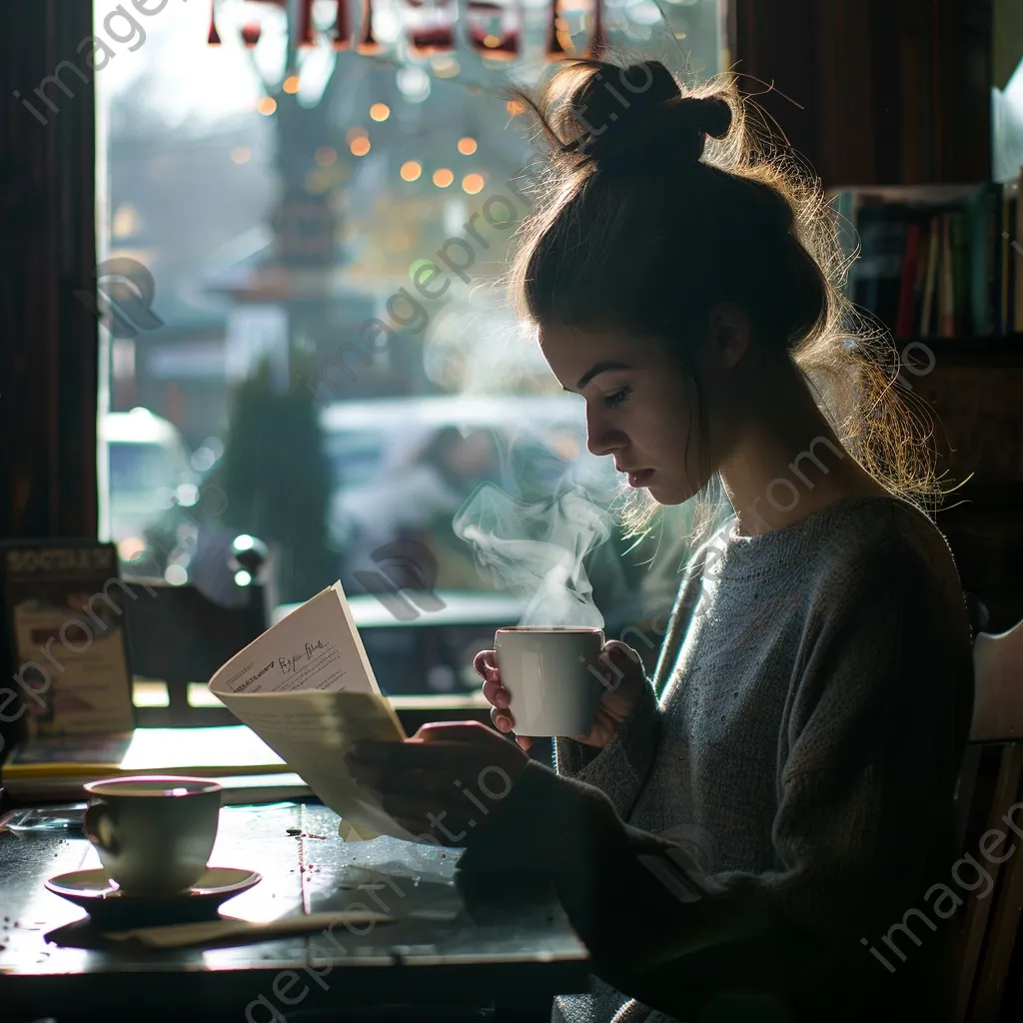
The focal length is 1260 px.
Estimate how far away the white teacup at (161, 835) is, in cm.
84.3
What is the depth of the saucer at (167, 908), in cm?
82.9
